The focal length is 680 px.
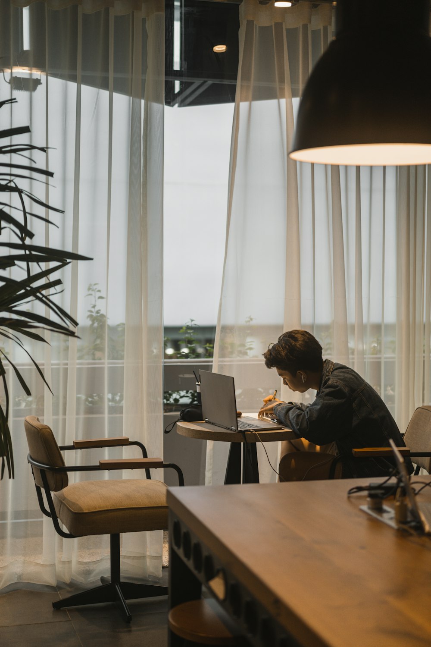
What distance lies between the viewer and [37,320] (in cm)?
243

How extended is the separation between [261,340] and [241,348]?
126mm

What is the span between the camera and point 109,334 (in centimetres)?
376

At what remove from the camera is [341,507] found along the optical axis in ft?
5.68

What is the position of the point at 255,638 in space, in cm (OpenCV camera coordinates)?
(8, 60, 130)

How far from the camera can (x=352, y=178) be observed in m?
4.11

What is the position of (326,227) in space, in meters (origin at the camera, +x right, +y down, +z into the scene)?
(0.66, -0.57, 4.07)

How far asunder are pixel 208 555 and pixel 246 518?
123 millimetres

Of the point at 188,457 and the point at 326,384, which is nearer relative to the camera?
the point at 326,384

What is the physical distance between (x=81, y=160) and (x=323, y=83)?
7.57ft

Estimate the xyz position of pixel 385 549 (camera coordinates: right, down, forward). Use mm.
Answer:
(352, 467, 1415)

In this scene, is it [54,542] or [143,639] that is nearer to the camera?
[143,639]

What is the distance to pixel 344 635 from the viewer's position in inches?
39.4

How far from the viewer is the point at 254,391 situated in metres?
4.05

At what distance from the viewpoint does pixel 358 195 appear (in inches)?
161

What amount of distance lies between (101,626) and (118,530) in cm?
49

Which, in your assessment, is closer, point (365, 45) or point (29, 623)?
point (365, 45)

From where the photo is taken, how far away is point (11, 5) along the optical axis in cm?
356

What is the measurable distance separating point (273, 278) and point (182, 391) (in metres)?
0.98

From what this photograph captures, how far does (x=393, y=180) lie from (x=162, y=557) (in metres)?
2.61

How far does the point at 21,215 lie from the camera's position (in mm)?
3600

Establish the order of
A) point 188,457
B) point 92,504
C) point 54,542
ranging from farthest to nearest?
1. point 188,457
2. point 54,542
3. point 92,504

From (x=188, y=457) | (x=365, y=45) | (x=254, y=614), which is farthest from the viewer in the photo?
(x=188, y=457)
